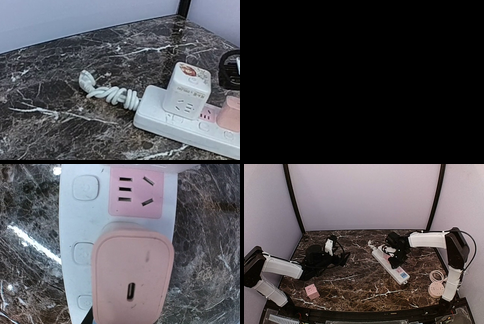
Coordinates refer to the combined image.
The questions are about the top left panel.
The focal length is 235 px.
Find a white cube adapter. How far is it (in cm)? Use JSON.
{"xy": [186, 91], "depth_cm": 30.5}
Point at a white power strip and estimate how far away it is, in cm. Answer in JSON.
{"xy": [195, 129], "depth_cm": 31.2}
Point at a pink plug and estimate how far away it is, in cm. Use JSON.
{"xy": [234, 115], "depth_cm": 29.8}
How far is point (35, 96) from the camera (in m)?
0.381
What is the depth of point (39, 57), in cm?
47.5
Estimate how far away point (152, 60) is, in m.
0.508
